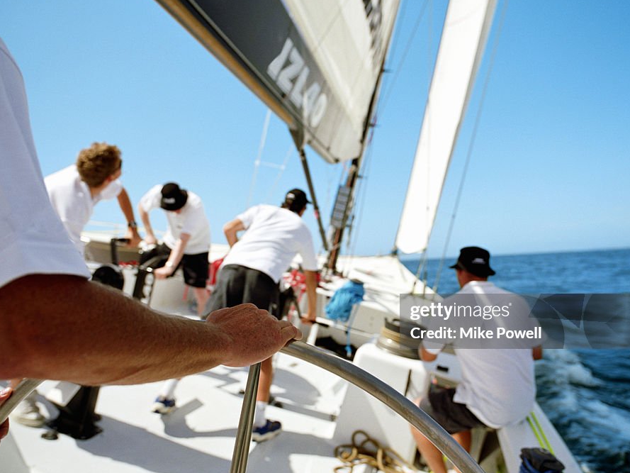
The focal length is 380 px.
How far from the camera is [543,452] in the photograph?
1.48 m

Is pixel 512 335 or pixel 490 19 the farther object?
pixel 490 19

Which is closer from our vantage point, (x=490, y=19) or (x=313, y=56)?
(x=313, y=56)

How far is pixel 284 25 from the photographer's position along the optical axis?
213cm

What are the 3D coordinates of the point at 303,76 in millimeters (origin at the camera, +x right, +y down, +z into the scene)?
(-74, -1103, 2616)

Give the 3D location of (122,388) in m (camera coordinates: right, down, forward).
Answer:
(-1.30, 1.03, 2.67)

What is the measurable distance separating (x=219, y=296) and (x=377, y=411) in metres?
1.18

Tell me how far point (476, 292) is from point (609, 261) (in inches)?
2020

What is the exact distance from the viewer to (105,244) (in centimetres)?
538

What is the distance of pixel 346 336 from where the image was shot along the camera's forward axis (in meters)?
4.07

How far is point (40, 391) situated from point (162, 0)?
2202 mm

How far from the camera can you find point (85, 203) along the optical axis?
85.8 inches

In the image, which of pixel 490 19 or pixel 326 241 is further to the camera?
pixel 326 241

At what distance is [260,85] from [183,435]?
2.03m

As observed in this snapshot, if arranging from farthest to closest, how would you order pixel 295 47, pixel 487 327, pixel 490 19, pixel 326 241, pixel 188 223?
pixel 326 241 → pixel 490 19 → pixel 188 223 → pixel 295 47 → pixel 487 327

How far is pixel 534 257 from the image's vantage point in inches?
2682

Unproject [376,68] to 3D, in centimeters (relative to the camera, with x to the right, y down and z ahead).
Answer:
(82, -221, 496)

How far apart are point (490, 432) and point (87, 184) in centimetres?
286

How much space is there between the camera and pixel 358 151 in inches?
241

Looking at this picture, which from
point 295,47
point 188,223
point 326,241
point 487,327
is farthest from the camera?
point 326,241

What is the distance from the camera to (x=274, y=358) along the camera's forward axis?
343 cm

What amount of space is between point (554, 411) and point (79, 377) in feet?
21.6

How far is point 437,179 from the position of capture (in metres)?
5.07
